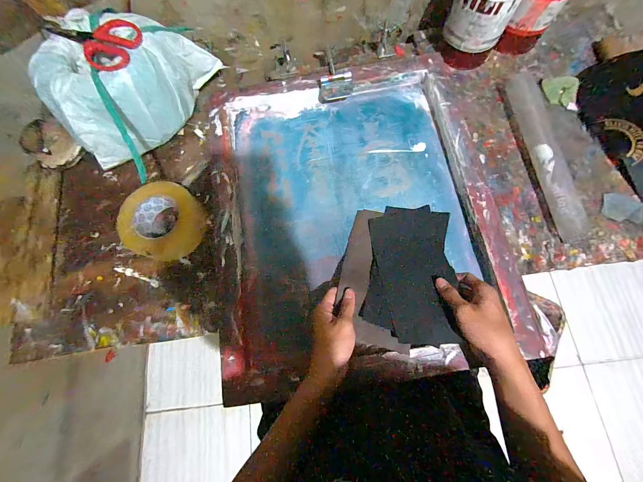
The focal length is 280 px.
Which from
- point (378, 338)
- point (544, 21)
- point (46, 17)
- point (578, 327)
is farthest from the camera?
point (578, 327)

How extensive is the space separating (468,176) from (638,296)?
3.824ft

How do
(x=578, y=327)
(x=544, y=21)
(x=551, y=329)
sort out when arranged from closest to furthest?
1. (x=544, y=21)
2. (x=551, y=329)
3. (x=578, y=327)

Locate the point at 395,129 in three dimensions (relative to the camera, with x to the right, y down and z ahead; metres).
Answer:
(0.144, -0.218, 0.545)

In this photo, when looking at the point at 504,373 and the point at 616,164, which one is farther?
the point at 616,164

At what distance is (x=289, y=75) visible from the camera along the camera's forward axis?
568 millimetres

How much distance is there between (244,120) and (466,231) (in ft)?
1.583

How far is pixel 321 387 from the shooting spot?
0.395m

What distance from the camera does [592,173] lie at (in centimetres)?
51.2

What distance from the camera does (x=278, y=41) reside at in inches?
23.55

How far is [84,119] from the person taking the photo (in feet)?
1.489

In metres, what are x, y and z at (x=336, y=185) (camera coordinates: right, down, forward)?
(0.027, -0.103, 0.515)

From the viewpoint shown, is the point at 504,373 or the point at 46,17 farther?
the point at 46,17

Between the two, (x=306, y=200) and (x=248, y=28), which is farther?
(x=248, y=28)

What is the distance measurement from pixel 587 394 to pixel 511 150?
40.88 inches

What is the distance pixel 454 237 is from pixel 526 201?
14.7cm

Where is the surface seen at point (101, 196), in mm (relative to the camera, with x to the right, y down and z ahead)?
(-430, -87, 546)

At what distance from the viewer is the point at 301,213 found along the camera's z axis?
19.77 inches

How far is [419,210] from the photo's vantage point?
1.647 ft

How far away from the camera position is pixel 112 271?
1.672 feet

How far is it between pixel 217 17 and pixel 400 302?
0.648 metres

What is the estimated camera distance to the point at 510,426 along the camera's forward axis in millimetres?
337

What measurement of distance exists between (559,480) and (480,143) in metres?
0.508
